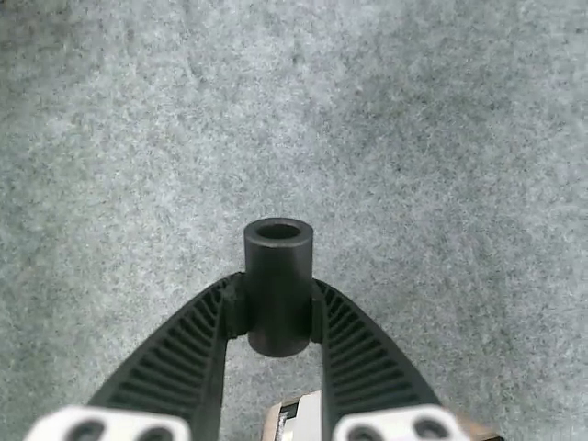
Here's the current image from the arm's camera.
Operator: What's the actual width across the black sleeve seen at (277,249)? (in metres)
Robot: 0.020 metres
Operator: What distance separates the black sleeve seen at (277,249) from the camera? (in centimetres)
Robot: 11.4 centimetres
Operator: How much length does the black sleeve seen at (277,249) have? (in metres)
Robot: 0.043 metres
